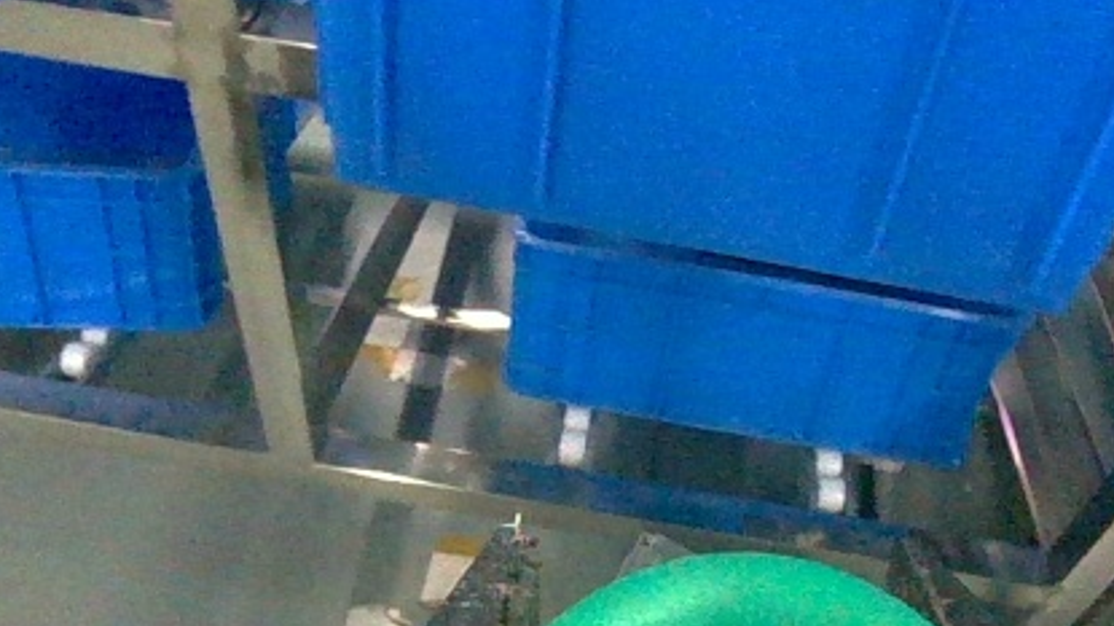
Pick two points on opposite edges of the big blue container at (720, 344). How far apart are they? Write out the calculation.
Physical size ≈ 39.7 cm
Opposite edges: (514, 306), (984, 393)
Apparent size = √((984 - 514)² + (393 - 306)²) = 478 px
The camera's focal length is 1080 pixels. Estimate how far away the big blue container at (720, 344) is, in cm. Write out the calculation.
Depth = focal length · physical size / apparent size = 1080 · 39.7 / 478 = 89.7 cm
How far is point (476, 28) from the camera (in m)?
0.391
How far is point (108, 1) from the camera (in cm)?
58.0
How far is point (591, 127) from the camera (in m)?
0.411
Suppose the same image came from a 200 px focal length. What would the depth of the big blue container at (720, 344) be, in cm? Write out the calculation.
Depth = focal length · physical size / apparent size = 200 · 39.7 / 478 = 16.6 cm
